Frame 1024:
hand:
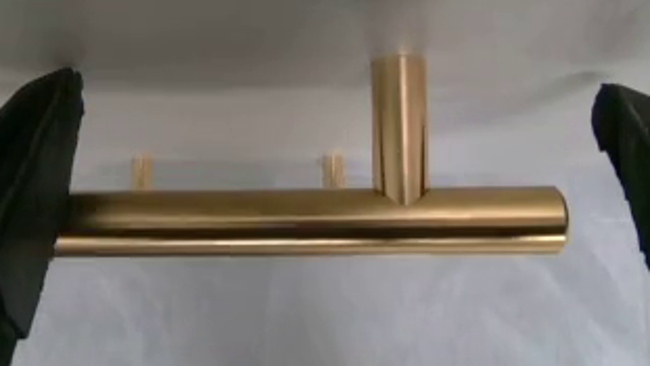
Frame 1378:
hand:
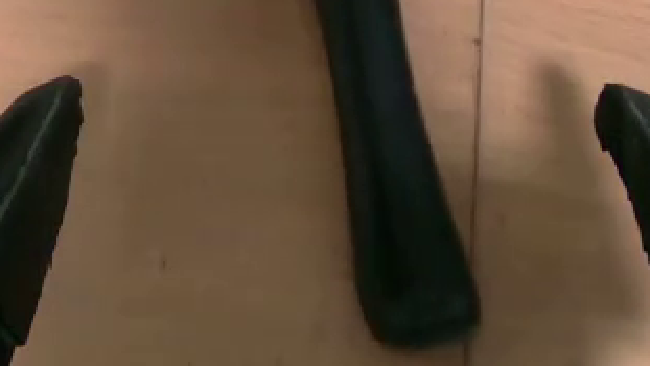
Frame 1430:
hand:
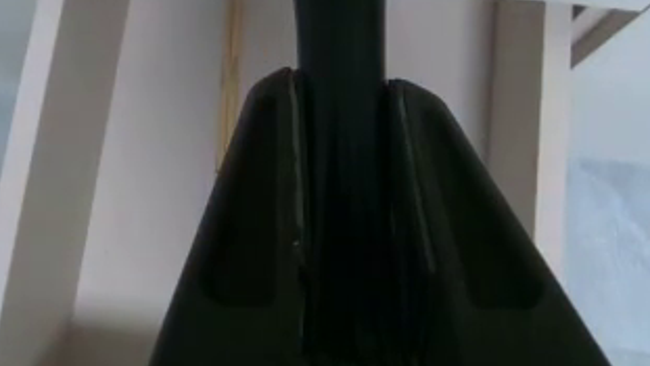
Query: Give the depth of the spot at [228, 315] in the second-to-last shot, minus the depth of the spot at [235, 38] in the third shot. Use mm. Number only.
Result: -430
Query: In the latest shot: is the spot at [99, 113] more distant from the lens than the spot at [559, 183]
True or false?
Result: True.
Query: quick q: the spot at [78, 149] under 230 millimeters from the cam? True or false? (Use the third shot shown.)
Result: False.
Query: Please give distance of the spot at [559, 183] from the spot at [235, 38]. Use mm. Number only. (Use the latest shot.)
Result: 287
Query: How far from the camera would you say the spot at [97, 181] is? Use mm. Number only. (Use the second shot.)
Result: 148
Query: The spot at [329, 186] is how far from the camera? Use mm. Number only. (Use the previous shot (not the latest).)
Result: 154
